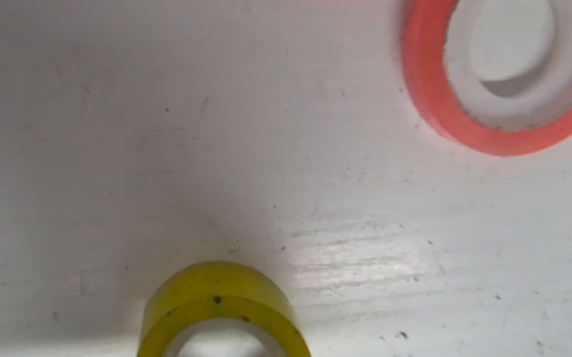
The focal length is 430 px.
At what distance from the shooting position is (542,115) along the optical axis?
117 mm

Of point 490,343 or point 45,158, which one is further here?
point 490,343

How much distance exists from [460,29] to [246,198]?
6.3 cm

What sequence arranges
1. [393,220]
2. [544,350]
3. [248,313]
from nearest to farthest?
[248,313] → [393,220] → [544,350]

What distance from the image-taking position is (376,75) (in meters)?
0.111

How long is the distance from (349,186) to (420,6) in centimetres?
4.3

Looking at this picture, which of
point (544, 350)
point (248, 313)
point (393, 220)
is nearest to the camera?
point (248, 313)

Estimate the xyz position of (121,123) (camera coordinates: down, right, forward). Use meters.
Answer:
(-0.013, -0.041, 0.101)

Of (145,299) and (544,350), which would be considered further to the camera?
(544,350)

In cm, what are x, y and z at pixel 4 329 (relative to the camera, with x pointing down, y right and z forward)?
(3.9, -7.7, 10.7)

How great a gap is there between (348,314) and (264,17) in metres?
0.079

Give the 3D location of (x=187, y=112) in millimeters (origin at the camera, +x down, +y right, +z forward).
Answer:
(-15, -25, 104)

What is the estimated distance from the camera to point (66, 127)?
9.9 cm

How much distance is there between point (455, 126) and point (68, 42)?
0.310 feet

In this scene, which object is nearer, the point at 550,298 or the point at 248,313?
the point at 248,313

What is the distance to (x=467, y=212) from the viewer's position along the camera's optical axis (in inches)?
4.92

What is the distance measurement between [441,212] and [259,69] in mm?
61

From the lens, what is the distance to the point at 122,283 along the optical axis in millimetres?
111

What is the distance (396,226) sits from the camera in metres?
0.122

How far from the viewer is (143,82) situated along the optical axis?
10.0 centimetres

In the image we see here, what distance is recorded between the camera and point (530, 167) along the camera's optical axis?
0.125 meters

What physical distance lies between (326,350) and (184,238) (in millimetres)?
52

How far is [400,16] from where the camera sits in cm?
10.9
